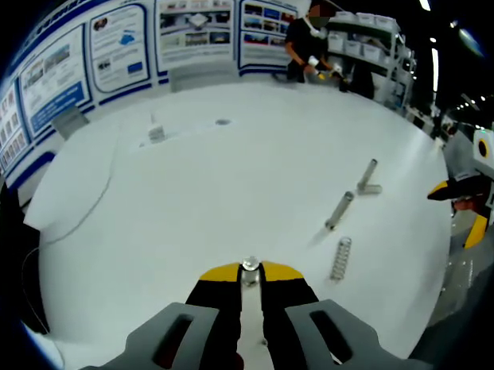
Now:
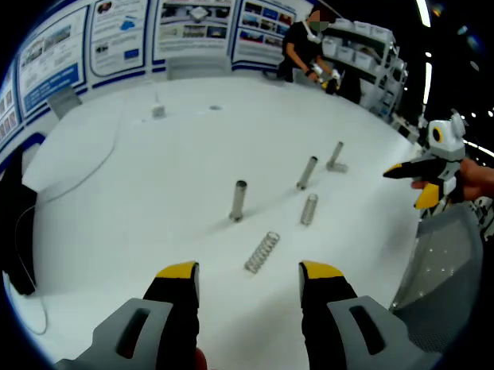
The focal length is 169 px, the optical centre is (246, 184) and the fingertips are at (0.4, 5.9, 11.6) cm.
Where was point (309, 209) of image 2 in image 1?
[341, 256]
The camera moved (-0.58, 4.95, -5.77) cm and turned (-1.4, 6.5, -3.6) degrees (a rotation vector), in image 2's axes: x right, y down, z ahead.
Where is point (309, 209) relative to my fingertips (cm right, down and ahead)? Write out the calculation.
Match in image 1: (341, 256)
Lens distortion: too large to triangulate
Depth ≈ 22.3 cm
Right of the camera ≈ 8.8 cm
Down from the camera ≈ 3.4 cm
From the fingertips = (right, down, depth) − fingertips = (8.8, 3.4, 22.3) − (0.4, 5.9, 11.6) = (8.4, -2.5, 10.7) cm
Would the fingertips close on that exact spot? no
